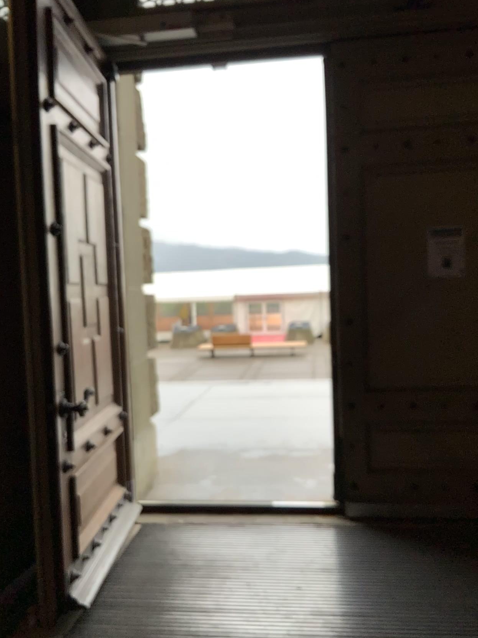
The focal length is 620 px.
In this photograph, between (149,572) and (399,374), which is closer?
(149,572)

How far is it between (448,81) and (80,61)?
210 cm

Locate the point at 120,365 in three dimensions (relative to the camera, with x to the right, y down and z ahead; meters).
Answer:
(-0.75, 0.30, 3.92)

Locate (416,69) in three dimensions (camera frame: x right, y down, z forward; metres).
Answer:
(1.05, -1.47, 3.71)

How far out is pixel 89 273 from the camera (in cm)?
333

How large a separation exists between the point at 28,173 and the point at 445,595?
2.62 metres

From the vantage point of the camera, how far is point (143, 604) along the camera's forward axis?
9.36 feet

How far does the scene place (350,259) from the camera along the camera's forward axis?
12.7 feet

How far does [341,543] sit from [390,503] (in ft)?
1.78

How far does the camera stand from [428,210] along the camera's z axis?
3.76 m

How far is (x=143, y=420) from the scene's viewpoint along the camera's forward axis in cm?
472

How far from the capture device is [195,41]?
3.76 metres

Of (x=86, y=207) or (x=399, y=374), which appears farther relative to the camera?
(x=399, y=374)

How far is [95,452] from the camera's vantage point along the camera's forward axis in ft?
10.9

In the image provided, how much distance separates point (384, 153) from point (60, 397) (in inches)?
93.8

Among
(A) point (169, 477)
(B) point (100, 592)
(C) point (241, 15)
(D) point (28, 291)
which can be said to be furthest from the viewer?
(A) point (169, 477)

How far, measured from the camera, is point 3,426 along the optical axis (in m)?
3.21

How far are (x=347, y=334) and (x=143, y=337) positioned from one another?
1.65m

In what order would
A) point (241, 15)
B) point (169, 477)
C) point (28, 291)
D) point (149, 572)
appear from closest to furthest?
point (28, 291) < point (149, 572) < point (241, 15) < point (169, 477)

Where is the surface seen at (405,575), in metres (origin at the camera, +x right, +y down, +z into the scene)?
(0.82, 1.26, 3.06)

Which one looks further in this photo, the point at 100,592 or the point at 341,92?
the point at 341,92

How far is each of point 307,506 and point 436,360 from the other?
4.08 feet

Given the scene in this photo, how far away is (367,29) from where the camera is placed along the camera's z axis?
3.72 meters
